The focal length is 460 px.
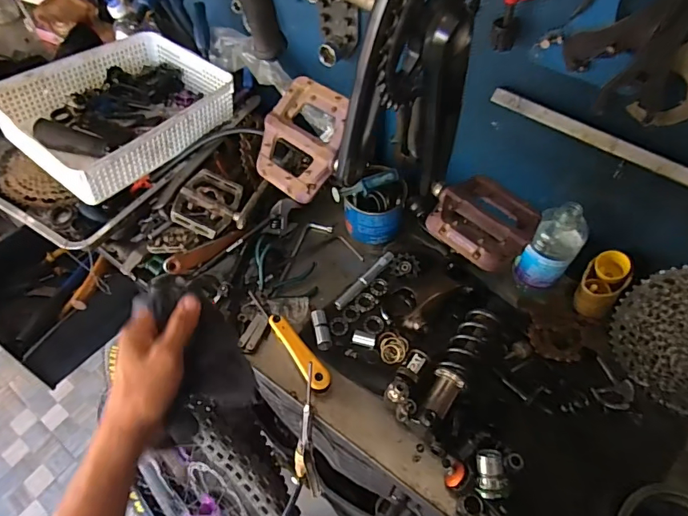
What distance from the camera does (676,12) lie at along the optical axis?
431 mm

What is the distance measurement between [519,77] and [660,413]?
1.562 ft

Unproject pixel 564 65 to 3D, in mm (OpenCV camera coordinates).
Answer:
(245, -213, 514)

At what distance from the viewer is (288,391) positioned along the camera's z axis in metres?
0.635

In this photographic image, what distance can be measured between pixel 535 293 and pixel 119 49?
2.818 feet

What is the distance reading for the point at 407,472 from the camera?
57.3 cm

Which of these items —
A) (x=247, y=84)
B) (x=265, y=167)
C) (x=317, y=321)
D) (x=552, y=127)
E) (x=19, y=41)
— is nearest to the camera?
(x=265, y=167)

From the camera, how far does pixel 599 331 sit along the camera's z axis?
671mm

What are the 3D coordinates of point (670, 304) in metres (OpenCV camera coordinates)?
(0.415, 0.059, 0.593)

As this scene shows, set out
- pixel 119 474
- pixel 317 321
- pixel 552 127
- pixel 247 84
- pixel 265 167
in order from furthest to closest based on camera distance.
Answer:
pixel 247 84 → pixel 317 321 → pixel 552 127 → pixel 265 167 → pixel 119 474

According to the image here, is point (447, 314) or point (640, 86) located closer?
point (640, 86)

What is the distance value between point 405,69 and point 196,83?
2.153 feet

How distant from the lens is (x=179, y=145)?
30.02 inches

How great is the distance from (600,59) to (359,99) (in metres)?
0.311

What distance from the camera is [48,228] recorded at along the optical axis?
68.3cm

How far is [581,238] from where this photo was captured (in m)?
0.638

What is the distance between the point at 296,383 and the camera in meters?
0.644

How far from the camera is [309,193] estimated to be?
1.465 ft

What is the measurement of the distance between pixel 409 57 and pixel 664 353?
51.5 centimetres

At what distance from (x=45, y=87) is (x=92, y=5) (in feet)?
1.202

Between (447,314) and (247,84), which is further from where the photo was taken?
(247,84)

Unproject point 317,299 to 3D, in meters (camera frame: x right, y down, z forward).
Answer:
(-0.044, 0.067, 0.725)

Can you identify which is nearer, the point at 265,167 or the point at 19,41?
the point at 265,167
